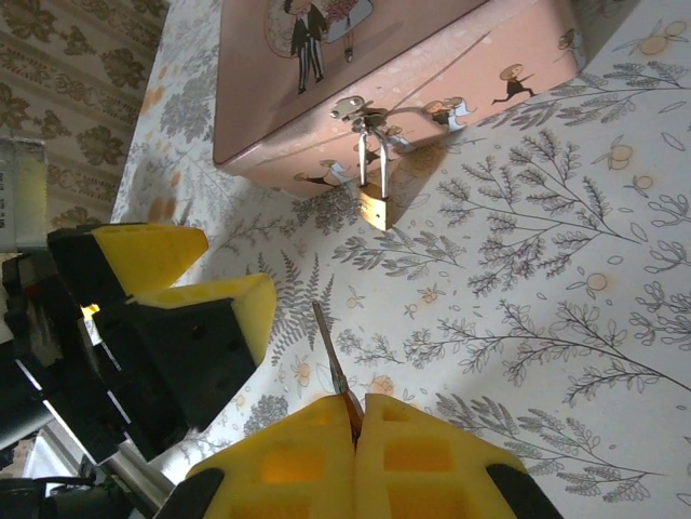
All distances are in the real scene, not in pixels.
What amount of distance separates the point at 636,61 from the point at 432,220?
0.462 ft

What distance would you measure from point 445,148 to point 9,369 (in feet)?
0.87

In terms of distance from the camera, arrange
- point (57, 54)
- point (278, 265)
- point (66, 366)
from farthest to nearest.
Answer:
point (57, 54)
point (278, 265)
point (66, 366)

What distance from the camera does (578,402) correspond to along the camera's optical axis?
0.21 meters

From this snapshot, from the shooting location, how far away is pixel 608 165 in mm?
223

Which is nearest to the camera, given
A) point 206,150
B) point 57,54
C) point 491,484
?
point 491,484

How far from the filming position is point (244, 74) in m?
0.31

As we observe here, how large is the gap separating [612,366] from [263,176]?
0.834ft

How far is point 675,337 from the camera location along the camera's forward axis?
190mm

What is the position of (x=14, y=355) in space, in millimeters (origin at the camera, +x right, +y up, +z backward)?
(-130, -37, -162)

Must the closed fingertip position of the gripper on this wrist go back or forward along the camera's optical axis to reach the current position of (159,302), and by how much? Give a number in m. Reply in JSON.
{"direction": "forward", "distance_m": 0.068}

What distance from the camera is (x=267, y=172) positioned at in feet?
1.04

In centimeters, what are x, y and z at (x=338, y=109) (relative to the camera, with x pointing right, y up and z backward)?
(-0.6, 8.9, -25.1)

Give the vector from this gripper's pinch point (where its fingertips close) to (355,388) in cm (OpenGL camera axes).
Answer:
(0.4, -5.5, -20.2)

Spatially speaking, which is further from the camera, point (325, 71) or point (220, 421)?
point (220, 421)

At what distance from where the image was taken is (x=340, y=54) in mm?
249

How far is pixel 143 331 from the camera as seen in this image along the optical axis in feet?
0.48

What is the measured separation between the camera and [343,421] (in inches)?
3.08

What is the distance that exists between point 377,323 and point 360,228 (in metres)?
0.07

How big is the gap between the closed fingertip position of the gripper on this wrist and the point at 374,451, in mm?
25

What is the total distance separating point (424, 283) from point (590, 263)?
9.7cm

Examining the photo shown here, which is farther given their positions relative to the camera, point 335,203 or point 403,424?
point 335,203

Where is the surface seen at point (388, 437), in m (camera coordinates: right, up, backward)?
(0.007, -0.031, -0.072)

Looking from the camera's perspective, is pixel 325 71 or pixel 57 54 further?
pixel 57 54

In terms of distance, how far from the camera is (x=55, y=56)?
645mm

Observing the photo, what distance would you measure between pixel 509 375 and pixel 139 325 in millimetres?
188

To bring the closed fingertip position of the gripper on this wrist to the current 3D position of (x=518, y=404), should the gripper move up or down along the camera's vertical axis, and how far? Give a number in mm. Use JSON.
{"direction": "down", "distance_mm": 43}
